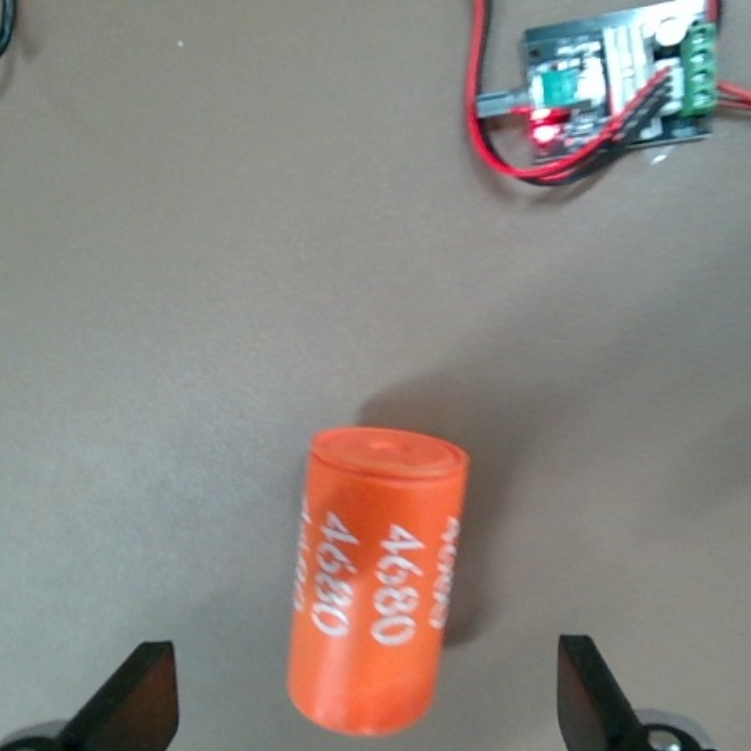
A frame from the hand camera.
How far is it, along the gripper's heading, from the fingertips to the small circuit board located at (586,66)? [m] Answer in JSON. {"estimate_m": 0.028}
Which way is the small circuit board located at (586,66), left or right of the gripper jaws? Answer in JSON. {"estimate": "right"}
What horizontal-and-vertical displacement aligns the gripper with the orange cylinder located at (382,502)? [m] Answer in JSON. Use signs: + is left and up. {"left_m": -0.002, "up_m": 0.036}
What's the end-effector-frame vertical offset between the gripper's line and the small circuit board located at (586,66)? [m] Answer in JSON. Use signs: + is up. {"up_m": 0.155}
